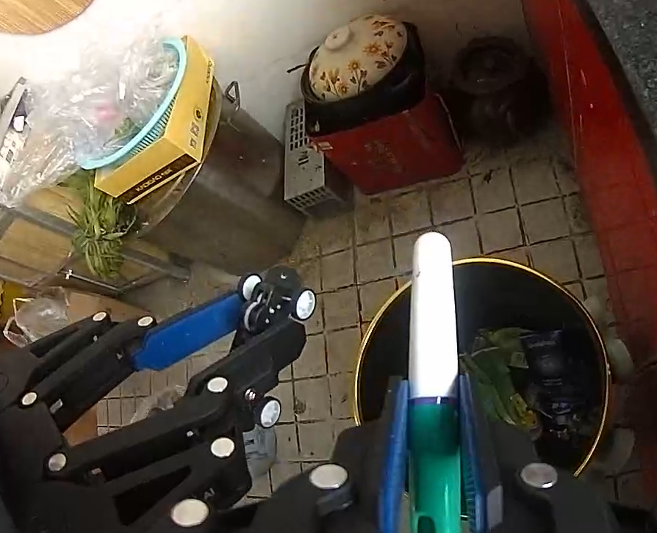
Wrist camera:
measured depth of pixel (367, 53):
30.6 inches
estimated depth of pixel (578, 70):
16.2 inches
pixel (442, 386) vs pixel (410, 180) closest:
Pixel (442, 386)
distance to pixel (311, 261) minus distance to pixel (465, 2):
12.4 inches
